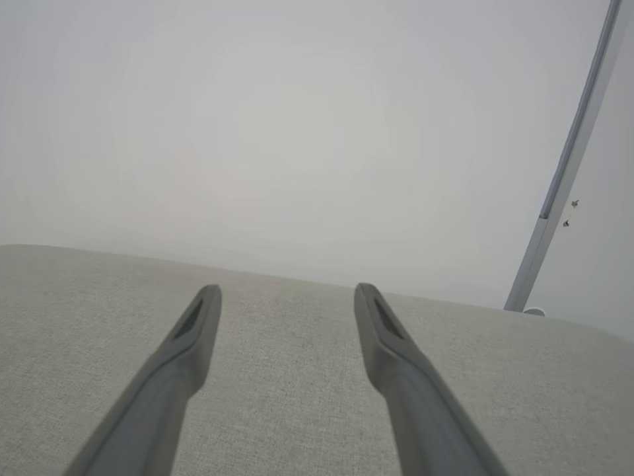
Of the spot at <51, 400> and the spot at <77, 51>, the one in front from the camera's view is the spot at <51, 400>.
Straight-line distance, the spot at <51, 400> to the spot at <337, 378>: 24 cm.
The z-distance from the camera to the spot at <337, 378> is 30 cm.
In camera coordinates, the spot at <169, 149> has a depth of 59 cm.
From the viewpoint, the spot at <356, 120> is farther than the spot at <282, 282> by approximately 8 cm.
